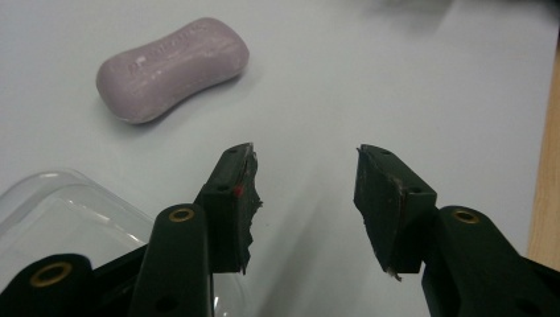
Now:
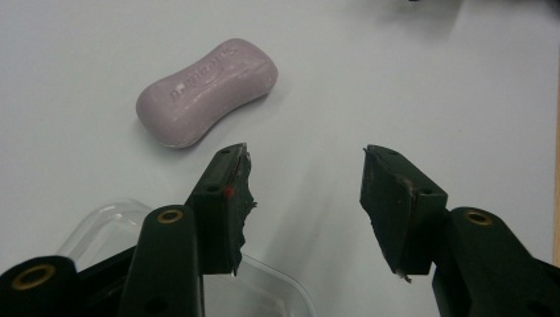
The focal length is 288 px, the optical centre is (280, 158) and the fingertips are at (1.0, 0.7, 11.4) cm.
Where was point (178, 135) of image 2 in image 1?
[133, 109]
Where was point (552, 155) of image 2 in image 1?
[538, 156]
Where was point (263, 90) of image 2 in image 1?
[231, 71]
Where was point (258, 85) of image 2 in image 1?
[225, 65]
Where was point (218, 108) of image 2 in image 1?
[180, 86]
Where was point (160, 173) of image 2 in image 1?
[115, 149]
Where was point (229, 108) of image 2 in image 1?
[194, 87]
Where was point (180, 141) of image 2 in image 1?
[134, 116]
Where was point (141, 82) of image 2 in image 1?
[102, 53]
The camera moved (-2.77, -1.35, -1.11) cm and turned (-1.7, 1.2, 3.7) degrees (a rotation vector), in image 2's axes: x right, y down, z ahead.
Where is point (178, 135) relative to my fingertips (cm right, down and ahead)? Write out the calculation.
In image 1: (133, 109)
Lens distortion: small
Without the rotation = (133, 109) rotated by (1.7, -1.2, -3.7) degrees = (121, 110)
Disparity in x = 121 − 178 = -57 px
Pixels from centre = 121 − 280 = -159 px
Depth = (focal length × move right − pixels from centre × move ahead) ÷ disparity = (288 × (-2.77) − (-159) × (-1.11)) ÷ (-57) = (-797.76 − 176.49) ÷ (-57) = -974.25 ÷ (-57) = 17.1 cm
Right of the camera = (x − centre x) × depth ÷ focal length = (178 − 280) × 17.1 ÷ 288 = -6.1 cm
Down from the camera = (y − centre y) × depth ÷ focal length = (135 − 158) × 17.1 ÷ 288 = -1.4 cm
Offset = (right, down, depth) − fingertips = (-6.1, -1.4, 17.1) − (1.0, 0.7, 11.4) = (-7.1, -2.1, 5.7) cm
Between the fingers? no
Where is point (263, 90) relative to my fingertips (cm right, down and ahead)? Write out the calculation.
In image 1: (231, 71)
Lens distortion: small
Without the rotation = (231, 71) rotated by (1.7, -1.2, -3.7) degrees = (218, 65)
Disparity in x = 218 − 263 = -45 px
Pixels from centre = 218 − 280 = -62 px
Depth = (focal length × move right − pixels from centre × move ahead) ÷ disparity = (288 × (-2.77) − (-62) × (-1.11)) ÷ (-45) = (-797.76 − 68.82) ÷ (-45) = -866.58 ÷ (-45) = 19.3 cm
Right of the camera = (x − centre x) × depth ÷ focal length = (263 − 280) × 19.3 ÷ 288 = -1.1 cm
Down from the camera = (y − centre y) × depth ÷ focal length = (90 − 158) × 19.3 ÷ 288 = -4.6 cm
Offset = (right, down, depth) − fingertips = (-1.1, -4.6, 19.3) − (1.0, 0.7, 11.4) = (-2.1, -5.3, 7.9) cm
Between the fingers? no
